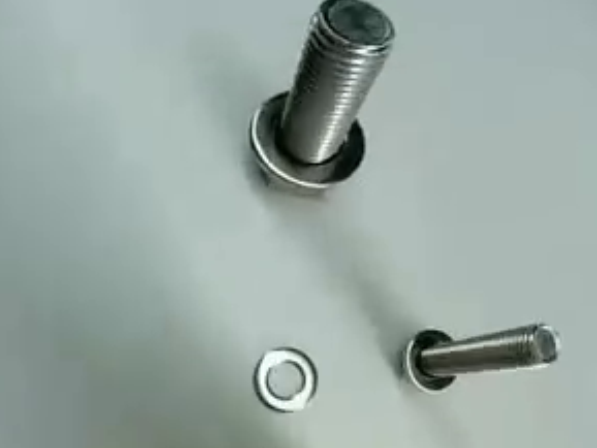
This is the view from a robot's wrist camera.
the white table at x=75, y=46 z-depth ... 15.6 centimeters
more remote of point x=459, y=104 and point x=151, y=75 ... point x=459, y=104
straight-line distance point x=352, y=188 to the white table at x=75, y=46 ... 12.7 centimeters
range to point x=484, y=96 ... 18.6 centimeters
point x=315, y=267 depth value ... 14.1 centimeters
